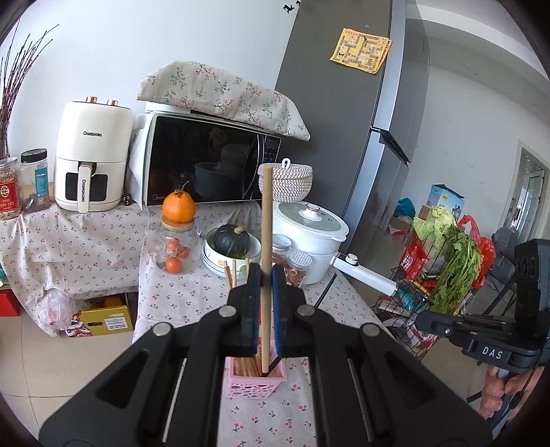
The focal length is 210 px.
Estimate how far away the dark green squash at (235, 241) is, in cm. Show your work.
Real span ≈ 9.7 cm
Opposite edges: (213, 236), (250, 245)
Span in the image = sqrt((250 - 213)^2 + (245 - 236)^2) = 38 px
Depth = focal length * real span / span in the image = 210 * 9.7 / 38 = 53.6 cm
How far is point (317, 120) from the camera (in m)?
0.80
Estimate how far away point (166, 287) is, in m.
0.42
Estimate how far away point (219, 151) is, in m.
0.58
